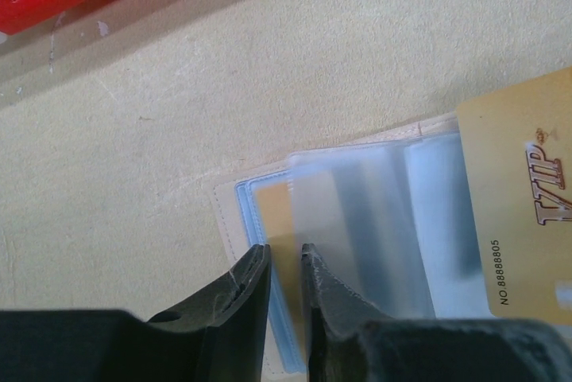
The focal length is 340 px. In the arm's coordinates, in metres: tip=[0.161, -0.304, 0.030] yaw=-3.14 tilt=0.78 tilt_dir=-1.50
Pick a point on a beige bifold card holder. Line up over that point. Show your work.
Beige bifold card holder: pixel (453, 216)
Where the gripper would land: (287, 247)
Error right in the picture ≈ 0.072 m
Error up in the picture ≈ 0.015 m
Picture right, in the arm's axes = (cos(yaw), sin(yaw)) = (cos(-3.14), sin(-3.14)) = (-1.000, -0.002)
Picture up, in the arm's axes = (-sin(yaw), cos(yaw)) = (0.002, -1.000)
Move = error right · picture right + error up · picture up = 0.072 · (-1.000, -0.002) + 0.015 · (0.002, -1.000) = (-0.072, -0.015) m
Target = tip + move = (0.161, -0.304) + (-0.072, -0.015) = (0.089, -0.319) m
Length of the move = √((-0.072)² + (-0.015)²) = 0.074 m
Lined up before moving (within 0.02 m)? 0.074 ≥ 0.02, so no
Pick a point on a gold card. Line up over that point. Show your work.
Gold card: pixel (546, 130)
Where the gripper would land: (287, 247)
Error right in the picture ≈ 0.086 m
Error up in the picture ≈ 0.047 m
Picture right, in the arm's axes = (cos(yaw), sin(yaw)) = (cos(-3.14), sin(-3.14)) = (-1.000, -0.002)
Picture up, in the arm's axes = (-sin(yaw), cos(yaw)) = (0.002, -1.000)
Move = error right · picture right + error up · picture up = 0.086 · (-1.000, -0.002) + 0.047 · (0.002, -1.000) = (-0.086, -0.047) m
Target = tip + move = (0.161, -0.304) + (-0.086, -0.047) = (0.075, -0.351) m
Length of the move = √((-0.086)² + (-0.047)²) = 0.098 m
Lined up before moving (within 0.02 m)? 0.098 ≥ 0.02, so no
